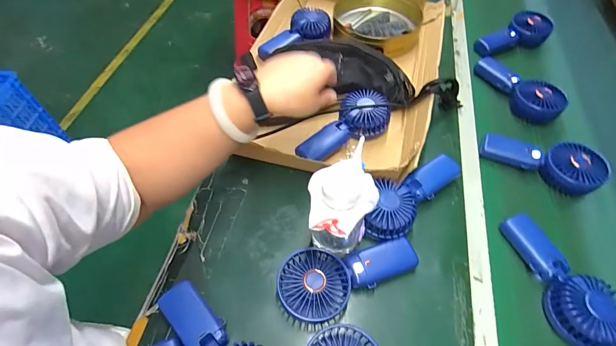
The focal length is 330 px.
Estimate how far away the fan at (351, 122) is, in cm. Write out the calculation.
Edges: (295, 152), (390, 108)
Real size ~ 17.7 cm
Size in the image = sqrt((390 - 295)**2 + (152 - 108)**2) = 105 px
Depth = focal length * real size / size in the image = 330 * 17.7 / 105 = 55.6 cm
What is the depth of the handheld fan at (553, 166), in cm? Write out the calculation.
Edges: (486, 134), (601, 186)
Real size ~ 20.8 cm
Size in the image = sqrt((601 - 486)**2 + (186 - 134)**2) = 126 px
Depth = focal length * real size / size in the image = 330 * 20.8 / 126 = 54.5 cm
